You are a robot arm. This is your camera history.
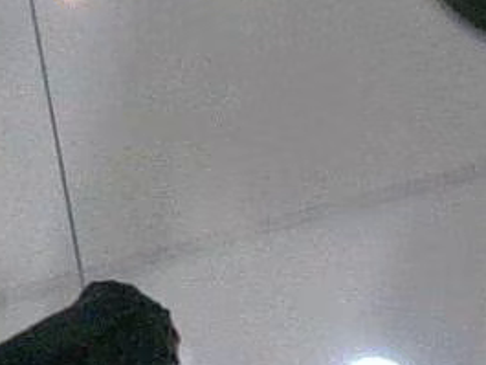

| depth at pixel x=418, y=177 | 642mm |
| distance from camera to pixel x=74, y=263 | 675mm |
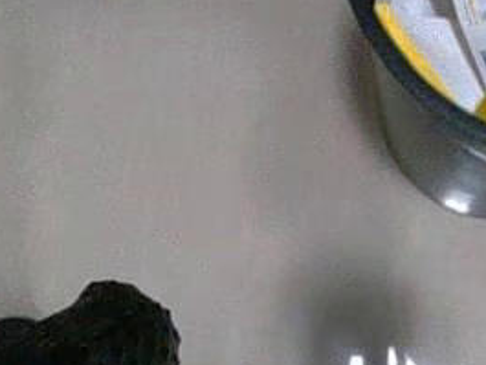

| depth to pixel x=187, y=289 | 625mm |
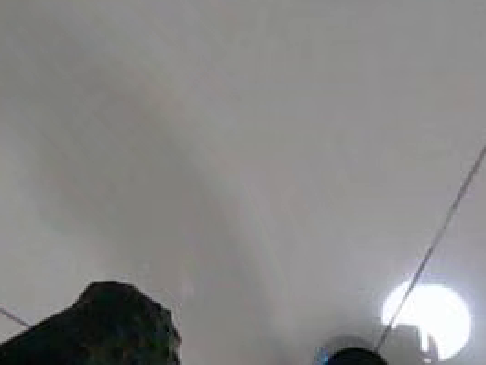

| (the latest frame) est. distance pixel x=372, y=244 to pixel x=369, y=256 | 10mm |
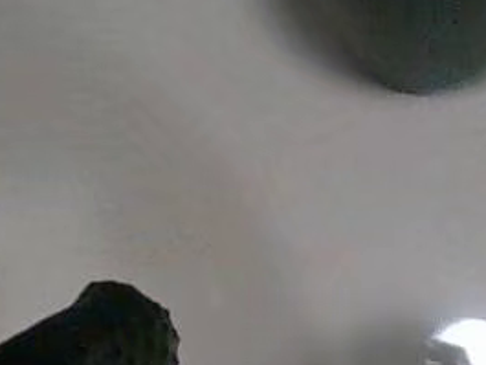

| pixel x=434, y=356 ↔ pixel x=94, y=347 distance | 542mm |
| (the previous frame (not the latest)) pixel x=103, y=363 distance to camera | 84mm |
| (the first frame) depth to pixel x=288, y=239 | 647mm |
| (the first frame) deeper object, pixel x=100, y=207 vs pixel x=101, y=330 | pixel x=100, y=207 |
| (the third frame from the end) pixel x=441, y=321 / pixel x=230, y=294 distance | 176mm |
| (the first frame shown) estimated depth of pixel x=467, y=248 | 615mm |
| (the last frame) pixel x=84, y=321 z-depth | 89mm |
